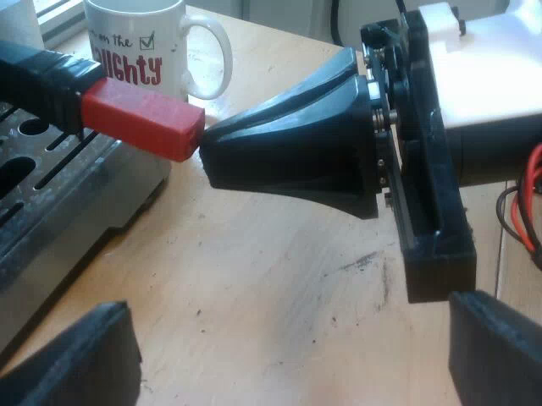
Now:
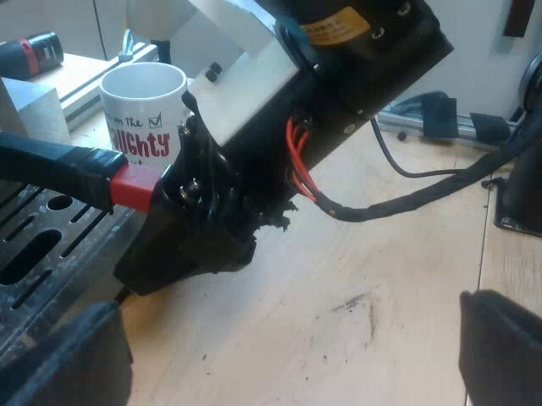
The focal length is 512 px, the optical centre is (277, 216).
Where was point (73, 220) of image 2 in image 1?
[49, 148]
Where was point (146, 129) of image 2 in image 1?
[136, 51]
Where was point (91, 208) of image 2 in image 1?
[71, 136]
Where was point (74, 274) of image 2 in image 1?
[49, 210]
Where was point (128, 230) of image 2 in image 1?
[114, 164]
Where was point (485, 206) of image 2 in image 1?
hidden
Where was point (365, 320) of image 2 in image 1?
[378, 281]
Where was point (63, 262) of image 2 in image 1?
[37, 195]
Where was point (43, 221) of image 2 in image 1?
[14, 146]
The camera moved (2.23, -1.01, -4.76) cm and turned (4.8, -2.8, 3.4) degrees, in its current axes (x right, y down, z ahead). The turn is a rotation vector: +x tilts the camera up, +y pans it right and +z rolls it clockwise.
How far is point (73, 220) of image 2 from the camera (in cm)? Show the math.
Same point in image 1: (49, 148)
Lens distortion: small
With the camera's turn undone = (49, 148) rotated by (-4.8, 2.8, -3.4) degrees = (77, 205)
Disparity in y = 205 − 220 = -15 px
Pixels from centre = 205 − 216 = -11 px
Depth = (focal length × move down − pixels from centre × move ahead) / disparity = (512 × (-1.01) − (-11) × (-4.76)) / (-15) = (-517.12 − 52.36) / (-15) = -569.48 / (-15) = 38.0 cm
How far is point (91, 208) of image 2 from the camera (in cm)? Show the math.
Same point in image 1: (71, 136)
Lens distortion: small
With the camera's turn undone = (71, 136) rotated by (-4.8, 2.8, -3.4) degrees = (98, 192)
Disparity in y = 192 − 208 = -16 px
Pixels from centre = 192 − 216 = -24 px
Depth = (focal length × move down − pixels from centre × move ahead) / disparity = (512 × (-1.01) − (-24) × (-4.76)) / (-16) = (-517.12 − 114.24) / (-16) = -631.36 / (-16) = 39.5 cm
